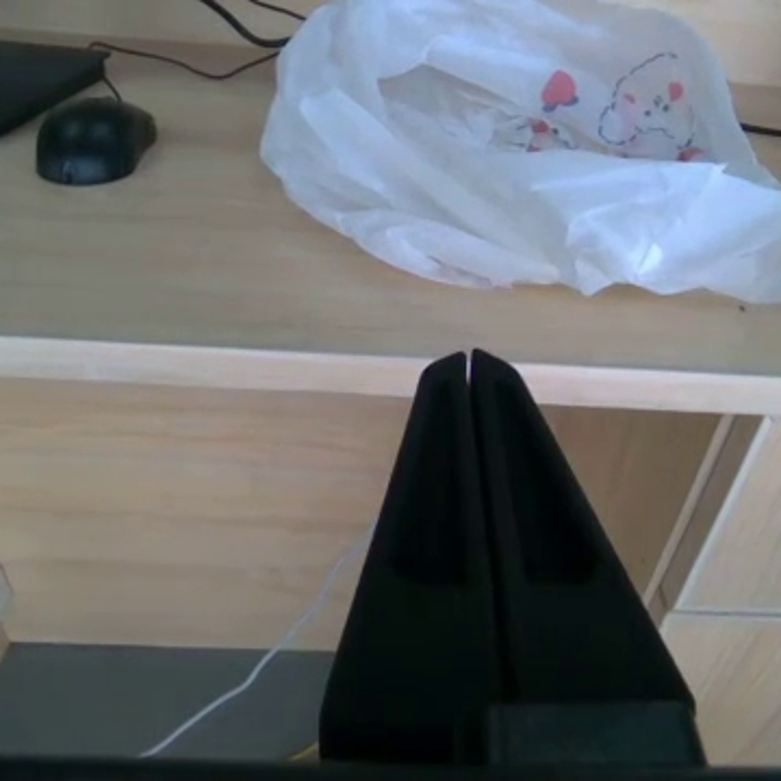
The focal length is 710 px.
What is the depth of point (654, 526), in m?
0.362
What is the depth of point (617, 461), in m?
0.422
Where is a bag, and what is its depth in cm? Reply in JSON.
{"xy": [571, 174], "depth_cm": 22.6}
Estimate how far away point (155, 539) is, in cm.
99.7
